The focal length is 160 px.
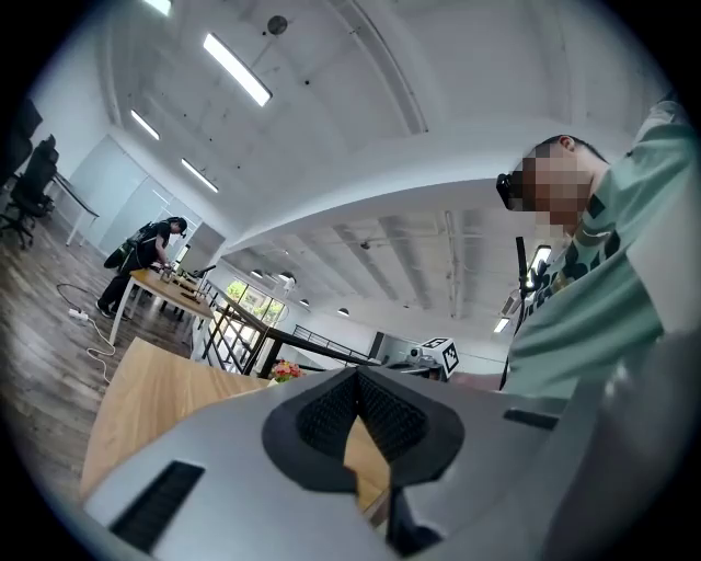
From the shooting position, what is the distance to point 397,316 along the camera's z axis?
684.4cm

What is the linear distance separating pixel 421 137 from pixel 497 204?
1309 mm

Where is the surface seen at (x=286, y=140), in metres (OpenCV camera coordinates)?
(-1.188, -2.538, 2.318)

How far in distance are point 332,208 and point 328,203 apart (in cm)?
20.5

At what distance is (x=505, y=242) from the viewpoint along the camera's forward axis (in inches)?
84.99

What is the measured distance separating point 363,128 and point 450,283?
370.4 cm

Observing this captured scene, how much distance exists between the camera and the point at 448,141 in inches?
43.77

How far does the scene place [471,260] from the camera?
292.4 centimetres

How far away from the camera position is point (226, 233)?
4221 mm

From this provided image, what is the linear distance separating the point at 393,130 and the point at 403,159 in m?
0.90

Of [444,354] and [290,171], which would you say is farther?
[290,171]

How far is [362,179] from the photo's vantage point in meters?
1.51

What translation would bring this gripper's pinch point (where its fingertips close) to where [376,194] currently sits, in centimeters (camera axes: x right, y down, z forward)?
(16.9, -71.3, 104.4)

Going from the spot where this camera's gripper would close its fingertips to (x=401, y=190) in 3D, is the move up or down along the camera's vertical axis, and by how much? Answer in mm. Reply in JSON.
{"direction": "up", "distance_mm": 680}

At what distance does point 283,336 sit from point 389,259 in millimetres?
3898

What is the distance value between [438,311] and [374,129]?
238.92 inches

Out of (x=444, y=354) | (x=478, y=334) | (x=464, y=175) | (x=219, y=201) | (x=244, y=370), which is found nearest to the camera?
(x=444, y=354)

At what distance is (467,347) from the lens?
4.88m

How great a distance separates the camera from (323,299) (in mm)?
9125

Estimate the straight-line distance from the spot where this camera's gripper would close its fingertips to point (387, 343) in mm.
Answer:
7968

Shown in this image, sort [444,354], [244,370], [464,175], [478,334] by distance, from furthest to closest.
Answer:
[478,334] → [244,370] → [464,175] → [444,354]

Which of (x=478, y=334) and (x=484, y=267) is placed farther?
(x=478, y=334)

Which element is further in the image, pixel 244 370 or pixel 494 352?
pixel 494 352

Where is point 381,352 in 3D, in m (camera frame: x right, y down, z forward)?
(1.340, 3.253, 7.249)

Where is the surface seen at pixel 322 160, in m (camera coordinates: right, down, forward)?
(-0.532, -2.151, 2.517)

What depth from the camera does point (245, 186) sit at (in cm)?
380.5

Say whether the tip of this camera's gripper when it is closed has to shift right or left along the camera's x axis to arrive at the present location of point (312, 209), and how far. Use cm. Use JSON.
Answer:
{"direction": "left", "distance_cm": 44.8}
